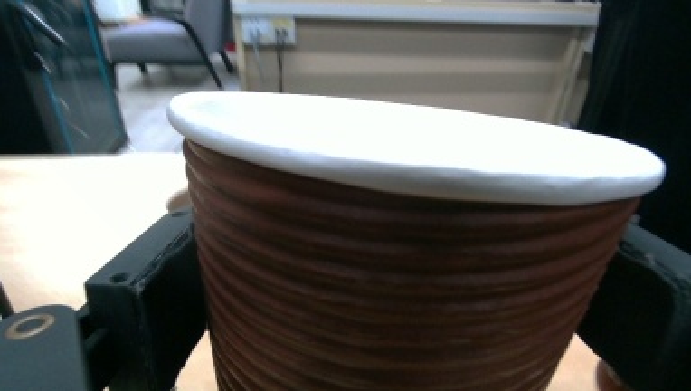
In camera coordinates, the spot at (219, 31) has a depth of 301.3 cm.
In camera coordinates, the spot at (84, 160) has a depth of 34.5 cm.
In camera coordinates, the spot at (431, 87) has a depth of 143.0 cm.
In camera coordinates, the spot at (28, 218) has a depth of 26.3 cm.
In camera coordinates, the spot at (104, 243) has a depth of 24.1 cm.
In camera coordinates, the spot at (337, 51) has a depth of 134.4 cm.
